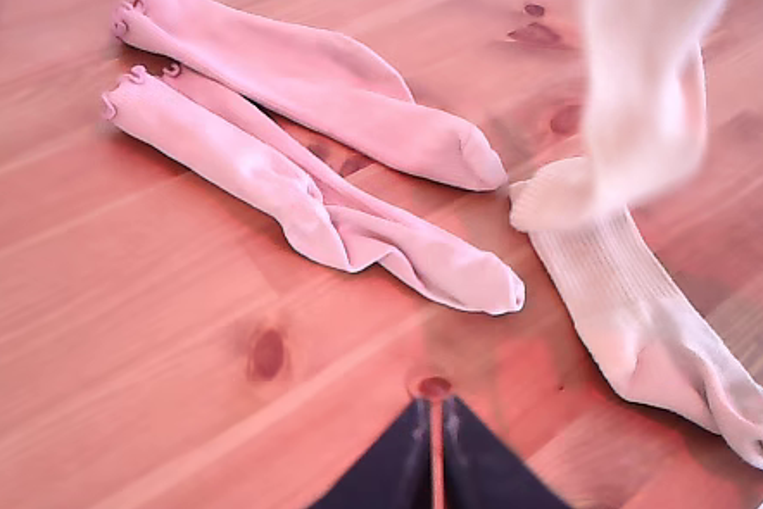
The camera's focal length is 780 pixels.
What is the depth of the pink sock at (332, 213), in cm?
41.9
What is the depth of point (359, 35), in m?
0.519
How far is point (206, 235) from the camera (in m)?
0.412
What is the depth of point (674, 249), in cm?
47.3
